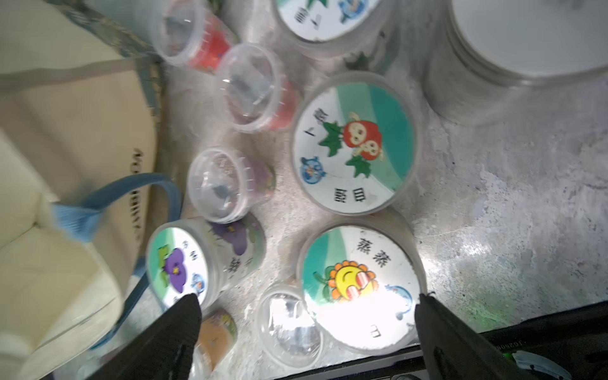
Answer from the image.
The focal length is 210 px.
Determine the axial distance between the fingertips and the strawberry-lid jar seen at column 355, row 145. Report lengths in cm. 6.7 cm
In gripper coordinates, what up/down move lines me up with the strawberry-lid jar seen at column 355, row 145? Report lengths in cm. 5.1 cm up
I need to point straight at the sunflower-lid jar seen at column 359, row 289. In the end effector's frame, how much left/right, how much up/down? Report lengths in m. 0.030 m to the right, 0.024 m down
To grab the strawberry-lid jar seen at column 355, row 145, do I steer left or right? right
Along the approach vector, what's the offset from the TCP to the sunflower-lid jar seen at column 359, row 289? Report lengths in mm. 30 mm
